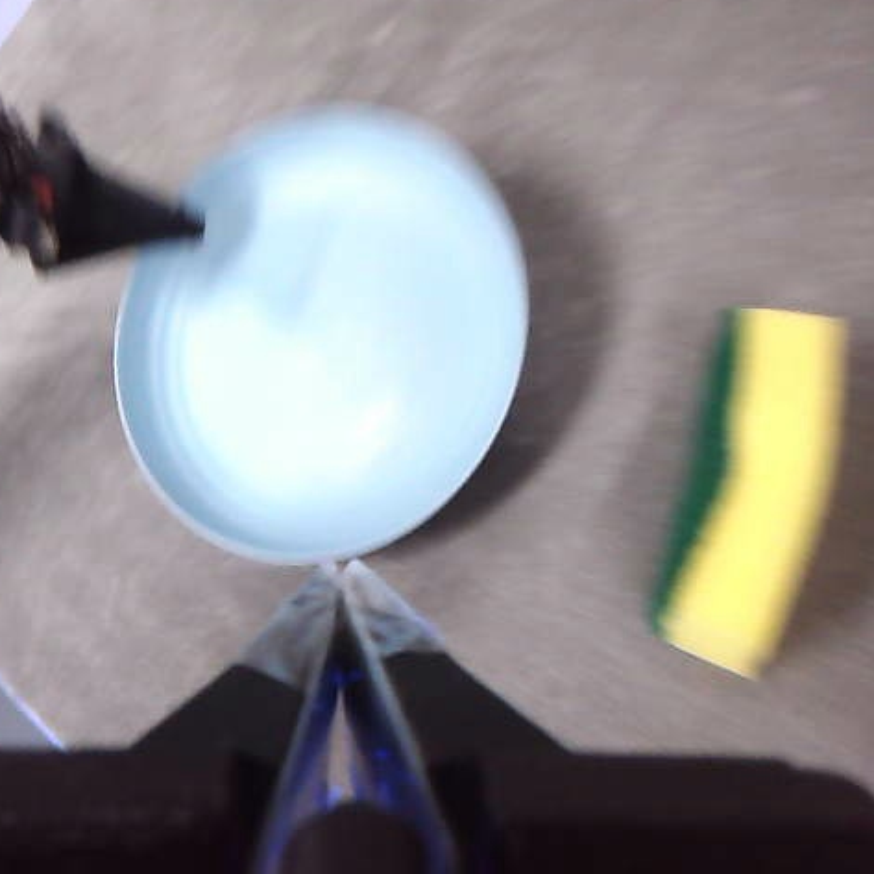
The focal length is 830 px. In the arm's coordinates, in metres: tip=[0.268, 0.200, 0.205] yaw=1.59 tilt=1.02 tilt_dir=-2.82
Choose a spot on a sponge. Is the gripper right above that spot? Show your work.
Sponge: at (747, 521)
Going straight down, the gripper lands at: (587, 791)
Gap right in the picture ≈ 0.067 m
Gap up in the picture ≈ 0.057 m
Picture right, in the arm's axes = (cos(yaw), sin(yaw)) = (cos(1.59), sin(1.59)) = (-0.019, 1.000)
Picture up, in the arm's axes = (-sin(yaw), cos(yaw)) = (-1.000, -0.019)
Move = gap right × picture right + gap up × picture up = 0.067 × (-0.019, 1.000) + 0.057 × (-1.000, -0.019) = (-0.058, 0.066) m
New position = tip + move = (0.268, 0.200) + (-0.058, 0.066) = (0.210, 0.266) m
Length of the move = √((-0.058)² + 0.066²) = 0.088 m
Lined up (within 0.02 m)? 0.088 ≥ 0.02, so no
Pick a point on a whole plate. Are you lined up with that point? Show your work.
Whole plate: at (316, 357)
Going straight down, the gripper lands at: (587, 791)
Gap right in the picture ≈ -0.092 m
Gap up in the picture ≈ 0.195 m
Picture right, in the arm's axes = (cos(yaw), sin(yaw)) = (cos(1.59), sin(1.59)) = (-0.019, 1.000)
Picture up, in the arm's axes = (-sin(yaw), cos(yaw)) = (-1.000, -0.019)
Move = gap right × picture right + gap up × picture up = -0.092 × (-0.019, 1.000) + 0.195 × (-1.000, -0.019) = (-0.193, -0.096) m
New position = tip + move = (0.268, 0.200) + (-0.193, -0.096) = (0.075, 0.104) m
Length of the move = √((-0.193)² + (-0.096)²) = 0.216 m
Lined up (within 0.02 m)? 0.216 ≥ 0.02, so no
